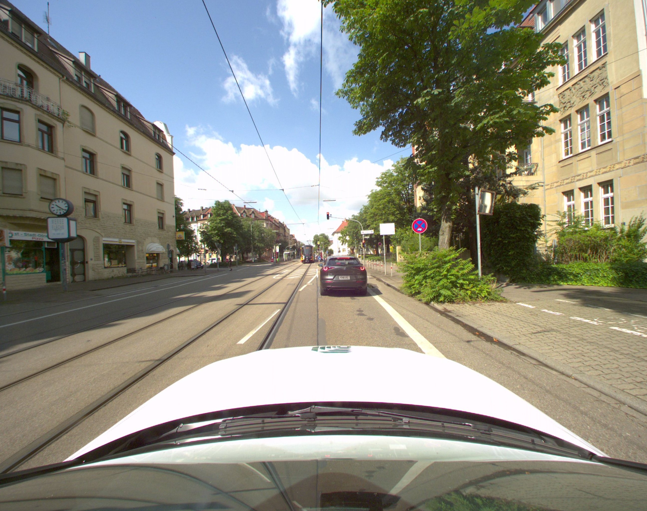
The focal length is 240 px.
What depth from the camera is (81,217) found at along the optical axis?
1881 cm

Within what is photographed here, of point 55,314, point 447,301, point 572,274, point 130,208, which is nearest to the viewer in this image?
point 447,301

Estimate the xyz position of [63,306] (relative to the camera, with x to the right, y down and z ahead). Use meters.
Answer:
(-11.22, 2.19, 10.28)

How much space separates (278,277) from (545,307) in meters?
14.6

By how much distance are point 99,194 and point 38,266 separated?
23.8 ft

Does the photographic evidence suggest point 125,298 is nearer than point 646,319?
No

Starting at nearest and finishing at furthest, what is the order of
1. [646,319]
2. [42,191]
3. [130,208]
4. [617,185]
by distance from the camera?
[646,319]
[617,185]
[42,191]
[130,208]

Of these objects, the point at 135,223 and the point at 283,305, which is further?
the point at 135,223

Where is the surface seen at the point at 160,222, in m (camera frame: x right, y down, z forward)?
(-20.21, -3.75, 29.12)

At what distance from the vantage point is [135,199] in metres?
24.6

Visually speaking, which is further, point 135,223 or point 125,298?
point 135,223

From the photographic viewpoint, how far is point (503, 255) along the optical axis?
9.84m

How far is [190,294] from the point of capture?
10940mm

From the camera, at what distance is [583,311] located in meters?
5.31

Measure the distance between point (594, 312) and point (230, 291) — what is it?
38.2ft

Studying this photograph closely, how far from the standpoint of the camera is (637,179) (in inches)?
409

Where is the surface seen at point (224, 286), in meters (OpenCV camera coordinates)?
(-5.69, 1.76, 13.31)

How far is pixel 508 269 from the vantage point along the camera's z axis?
9732 millimetres

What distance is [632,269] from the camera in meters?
8.33

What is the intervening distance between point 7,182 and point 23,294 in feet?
22.2

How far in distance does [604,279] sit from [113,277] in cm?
3146

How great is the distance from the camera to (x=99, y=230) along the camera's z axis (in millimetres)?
20351

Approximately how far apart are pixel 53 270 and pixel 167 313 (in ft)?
58.5
